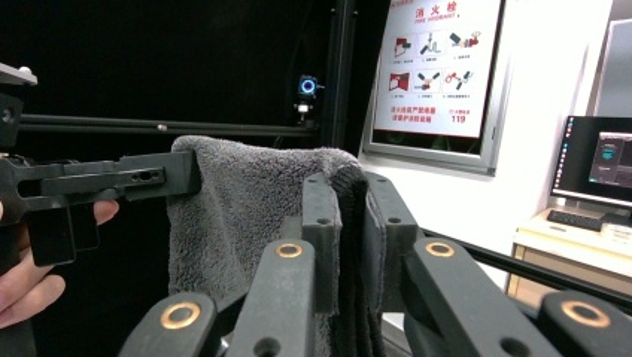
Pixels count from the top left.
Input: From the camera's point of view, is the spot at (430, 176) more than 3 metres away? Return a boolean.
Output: false
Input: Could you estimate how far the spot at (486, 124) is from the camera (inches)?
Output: about 47.9 inches
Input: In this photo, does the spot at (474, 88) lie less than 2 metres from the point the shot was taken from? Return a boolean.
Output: true
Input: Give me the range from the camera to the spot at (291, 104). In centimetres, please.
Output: about 139.7 centimetres
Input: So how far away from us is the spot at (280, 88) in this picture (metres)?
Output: about 1.344 metres
